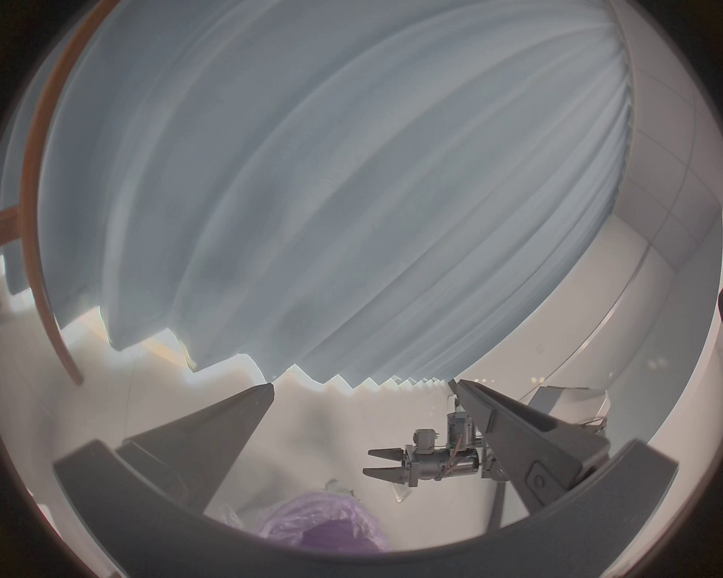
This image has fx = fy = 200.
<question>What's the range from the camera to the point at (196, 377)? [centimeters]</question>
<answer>38.4 cm</answer>
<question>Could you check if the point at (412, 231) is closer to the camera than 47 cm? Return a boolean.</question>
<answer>True</answer>
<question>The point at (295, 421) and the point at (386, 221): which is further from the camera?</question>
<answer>The point at (295, 421)</answer>
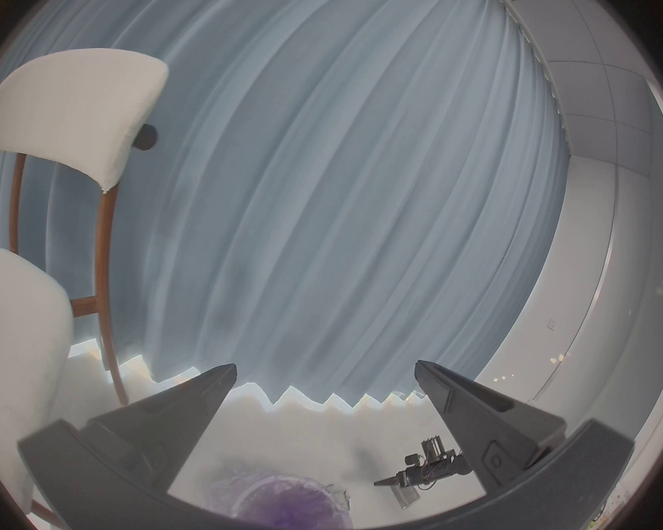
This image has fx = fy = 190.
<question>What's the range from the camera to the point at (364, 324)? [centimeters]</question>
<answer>64.1 cm</answer>
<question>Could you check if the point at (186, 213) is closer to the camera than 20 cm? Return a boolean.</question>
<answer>False</answer>
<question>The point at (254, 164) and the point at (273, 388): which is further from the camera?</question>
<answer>The point at (273, 388)</answer>
